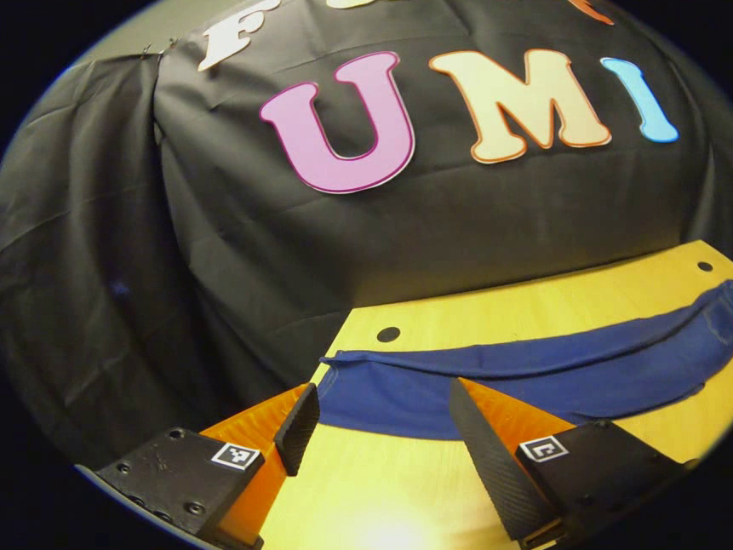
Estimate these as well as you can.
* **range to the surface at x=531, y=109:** 14 in.
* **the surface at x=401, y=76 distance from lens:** 15 in.
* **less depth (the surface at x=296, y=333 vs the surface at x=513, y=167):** The surface at x=513, y=167.
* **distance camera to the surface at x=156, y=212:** 24 in.
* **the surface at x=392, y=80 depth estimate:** 16 in.
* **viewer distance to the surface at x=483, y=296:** 22 in.
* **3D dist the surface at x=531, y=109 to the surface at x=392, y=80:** 11 in.
